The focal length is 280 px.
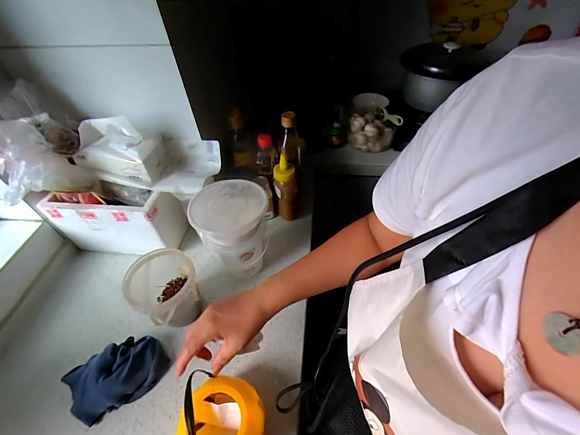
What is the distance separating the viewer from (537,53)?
17.8cm

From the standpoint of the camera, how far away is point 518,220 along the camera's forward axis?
16.7 cm

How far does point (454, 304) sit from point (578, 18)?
1.471 m

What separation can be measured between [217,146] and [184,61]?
23.8 cm

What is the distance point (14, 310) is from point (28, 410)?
0.677 feet

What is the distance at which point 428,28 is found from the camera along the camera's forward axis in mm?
1098

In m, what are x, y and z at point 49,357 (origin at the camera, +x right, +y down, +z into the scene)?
(-0.456, 0.266, 0.537)

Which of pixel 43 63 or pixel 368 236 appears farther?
pixel 43 63

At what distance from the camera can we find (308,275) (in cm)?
40.6

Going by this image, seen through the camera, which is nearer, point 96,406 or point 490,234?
point 490,234

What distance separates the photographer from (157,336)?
56.0cm

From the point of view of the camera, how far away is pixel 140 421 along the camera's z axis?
18.58 inches

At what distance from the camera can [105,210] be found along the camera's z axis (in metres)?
0.584

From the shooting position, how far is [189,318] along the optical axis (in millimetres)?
561

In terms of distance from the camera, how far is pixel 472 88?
0.203 m

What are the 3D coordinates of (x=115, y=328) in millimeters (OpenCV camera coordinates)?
(-359, 229, 581)

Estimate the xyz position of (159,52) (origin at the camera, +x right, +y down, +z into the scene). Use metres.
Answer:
(-0.223, -0.282, 0.483)

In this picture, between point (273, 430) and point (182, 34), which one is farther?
point (182, 34)

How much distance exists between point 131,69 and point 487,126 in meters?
0.572

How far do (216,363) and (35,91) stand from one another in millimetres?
599

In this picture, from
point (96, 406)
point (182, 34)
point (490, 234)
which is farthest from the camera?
point (182, 34)

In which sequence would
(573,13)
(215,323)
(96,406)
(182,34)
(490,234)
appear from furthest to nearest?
(573,13) > (182,34) > (96,406) > (215,323) > (490,234)

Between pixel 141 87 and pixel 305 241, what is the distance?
1.562ft
